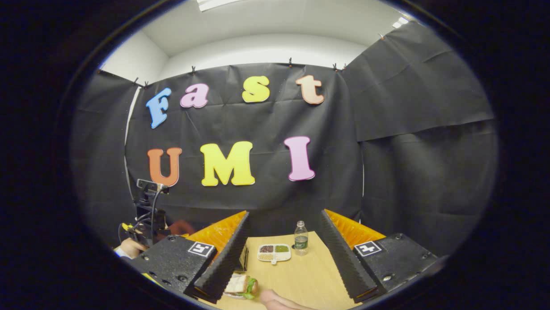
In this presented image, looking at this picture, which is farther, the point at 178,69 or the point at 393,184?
the point at 178,69

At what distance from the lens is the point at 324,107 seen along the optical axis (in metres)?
0.94

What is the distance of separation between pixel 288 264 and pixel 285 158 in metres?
0.69

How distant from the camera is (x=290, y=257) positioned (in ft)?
1.66

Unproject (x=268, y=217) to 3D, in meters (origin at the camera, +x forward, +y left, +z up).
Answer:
(0.852, 0.045, -0.460)

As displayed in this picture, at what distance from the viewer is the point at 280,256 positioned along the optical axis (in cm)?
52.1

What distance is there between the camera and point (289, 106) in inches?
37.33

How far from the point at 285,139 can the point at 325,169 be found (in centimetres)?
35.2

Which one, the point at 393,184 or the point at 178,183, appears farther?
the point at 178,183

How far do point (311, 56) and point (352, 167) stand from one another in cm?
121.3

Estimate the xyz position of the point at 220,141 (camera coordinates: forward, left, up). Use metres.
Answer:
(0.914, 0.370, 0.101)

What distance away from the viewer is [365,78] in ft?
2.40

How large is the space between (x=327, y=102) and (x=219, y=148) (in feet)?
2.79

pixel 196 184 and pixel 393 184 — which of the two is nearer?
pixel 393 184

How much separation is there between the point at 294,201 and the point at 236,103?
2.827 ft

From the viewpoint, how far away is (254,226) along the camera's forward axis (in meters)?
0.83

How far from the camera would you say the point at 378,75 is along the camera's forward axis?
0.60 m

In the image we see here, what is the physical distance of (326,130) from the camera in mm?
934

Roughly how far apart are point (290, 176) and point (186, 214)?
2.530 feet

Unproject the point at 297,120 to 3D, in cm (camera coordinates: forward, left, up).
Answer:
(95.0, -15.4, 26.7)

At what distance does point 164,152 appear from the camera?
790 millimetres
